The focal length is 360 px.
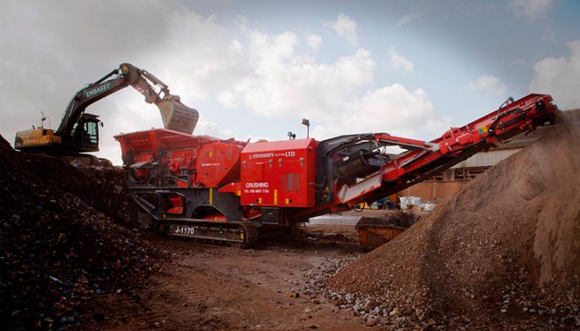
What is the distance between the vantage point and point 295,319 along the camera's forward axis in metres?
4.23

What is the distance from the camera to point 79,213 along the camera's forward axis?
6406 mm

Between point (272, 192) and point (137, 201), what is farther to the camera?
point (137, 201)

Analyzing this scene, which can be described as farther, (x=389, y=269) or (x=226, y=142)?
(x=226, y=142)

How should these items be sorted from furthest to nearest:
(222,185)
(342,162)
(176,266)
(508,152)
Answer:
(508,152), (222,185), (342,162), (176,266)

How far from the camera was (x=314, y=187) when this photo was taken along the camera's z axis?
880cm

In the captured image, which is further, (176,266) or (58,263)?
(176,266)

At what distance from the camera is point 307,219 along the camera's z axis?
371 inches

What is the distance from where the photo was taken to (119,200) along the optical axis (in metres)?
11.1

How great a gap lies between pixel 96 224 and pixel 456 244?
5865 millimetres

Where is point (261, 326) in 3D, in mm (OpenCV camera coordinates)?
(-316, 1760, 3959)

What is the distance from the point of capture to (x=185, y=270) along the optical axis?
6383 millimetres

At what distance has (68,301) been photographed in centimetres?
395

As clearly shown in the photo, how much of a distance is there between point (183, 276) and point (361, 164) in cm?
447

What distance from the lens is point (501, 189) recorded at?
5539 mm

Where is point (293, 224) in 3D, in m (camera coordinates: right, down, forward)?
(0.10, 1.71, 10.55)

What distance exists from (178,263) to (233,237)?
8.65 feet

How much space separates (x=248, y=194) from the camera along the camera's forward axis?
9.50 meters

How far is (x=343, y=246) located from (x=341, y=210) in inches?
46.9

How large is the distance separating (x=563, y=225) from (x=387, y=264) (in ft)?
7.24

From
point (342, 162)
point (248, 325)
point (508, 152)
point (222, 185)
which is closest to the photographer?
point (248, 325)

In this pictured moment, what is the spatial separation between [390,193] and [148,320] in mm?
6107

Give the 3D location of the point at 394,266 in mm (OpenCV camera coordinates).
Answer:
(1482, 1431, 5145)
